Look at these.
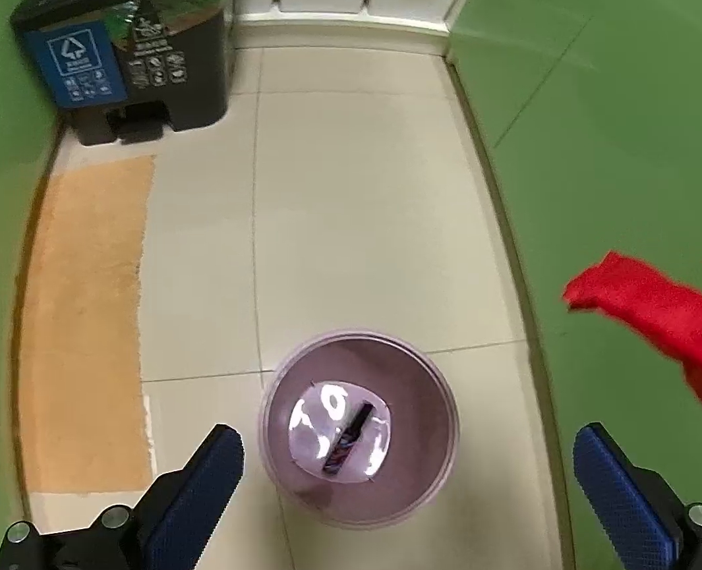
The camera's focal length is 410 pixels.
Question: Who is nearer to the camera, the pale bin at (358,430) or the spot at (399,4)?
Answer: the pale bin at (358,430)

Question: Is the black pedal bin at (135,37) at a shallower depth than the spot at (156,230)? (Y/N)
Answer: Y

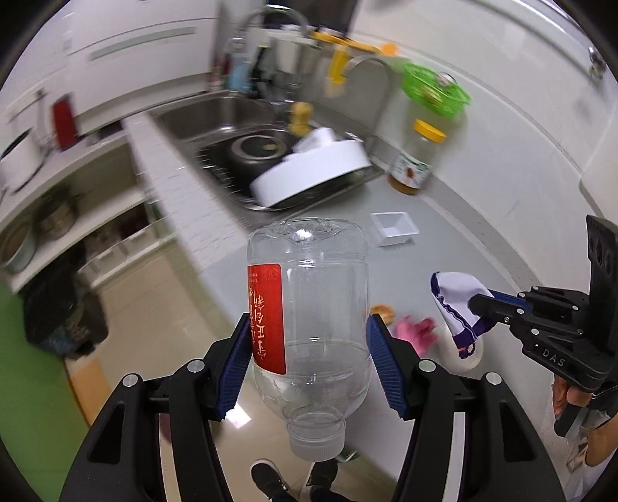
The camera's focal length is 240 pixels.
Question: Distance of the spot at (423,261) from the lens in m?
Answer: 0.405 m

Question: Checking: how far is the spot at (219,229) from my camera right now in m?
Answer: 0.350 m

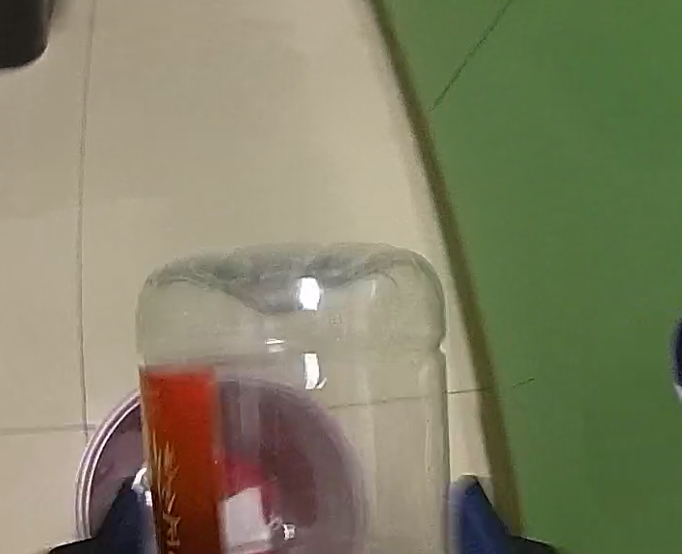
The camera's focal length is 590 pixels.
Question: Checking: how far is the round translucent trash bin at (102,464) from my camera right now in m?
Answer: 0.370 m

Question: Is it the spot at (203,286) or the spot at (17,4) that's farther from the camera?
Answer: the spot at (17,4)

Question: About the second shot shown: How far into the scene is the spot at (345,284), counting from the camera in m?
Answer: 0.093 m

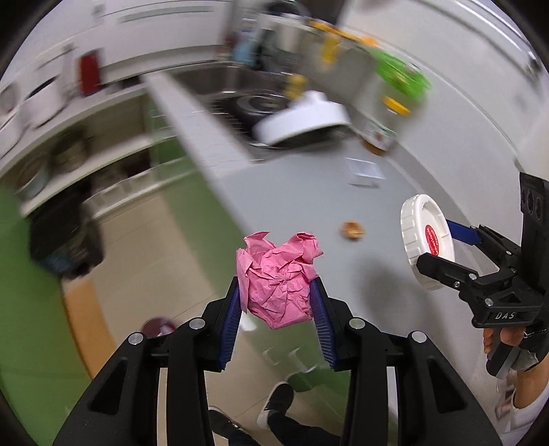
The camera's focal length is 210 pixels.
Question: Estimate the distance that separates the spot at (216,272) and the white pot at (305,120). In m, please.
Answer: 0.674 m

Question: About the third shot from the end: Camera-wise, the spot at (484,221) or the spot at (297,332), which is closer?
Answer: the spot at (297,332)

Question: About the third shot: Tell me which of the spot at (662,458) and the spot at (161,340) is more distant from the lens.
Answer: the spot at (662,458)

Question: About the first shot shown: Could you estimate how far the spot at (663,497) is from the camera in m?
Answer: 0.059 m

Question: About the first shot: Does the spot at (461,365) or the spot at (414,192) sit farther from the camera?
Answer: the spot at (414,192)

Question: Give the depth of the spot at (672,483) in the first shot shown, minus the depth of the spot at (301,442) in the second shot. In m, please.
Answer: 0.230 m

